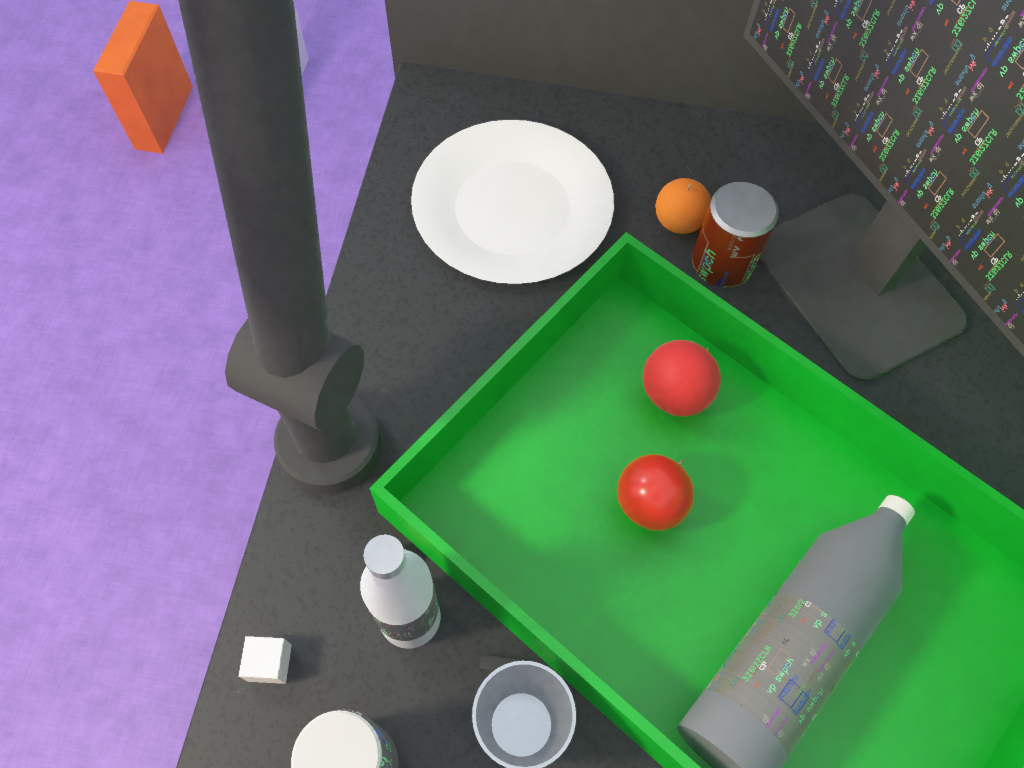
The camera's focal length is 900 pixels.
Prompt: am i right that the monitor at pixel [926, 155] is further from camera than the point at [483, 235]
(Y/N)
Response: N

Prompt: Can you tell how far the bottle at pixel [801, 644] is from the camera in cm?
Response: 78.5

Prompt: For this image, determine the depth of the cup at pixel [524, 715]. Report lengths in cm.
Response: 83.7

Prompt: how far away is the can at pixel [734, 234] from the camera in this shot
Report lengths in cm.
Response: 95.8

Prompt: Estimate how far from the lens the point at [702, 765] is. Report lengths in cm.
Response: 82.2

Prompt: Would you say the point at [898, 534] is behind the point at [267, 418], depth-wise, from the camera's view? (Y/N)
Response: N

